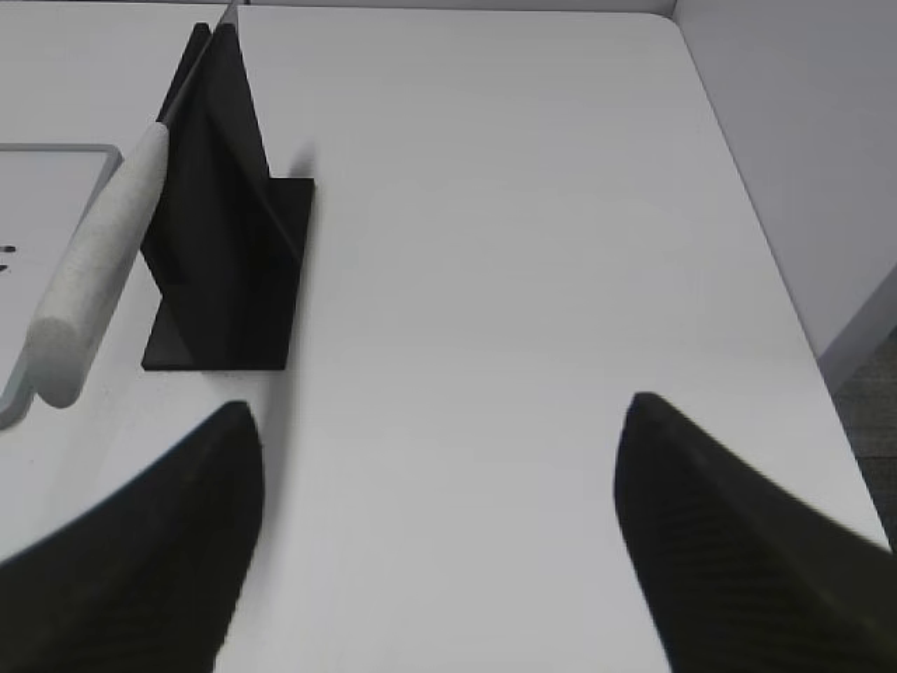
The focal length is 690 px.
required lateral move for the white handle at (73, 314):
left
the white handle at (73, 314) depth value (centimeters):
22.0
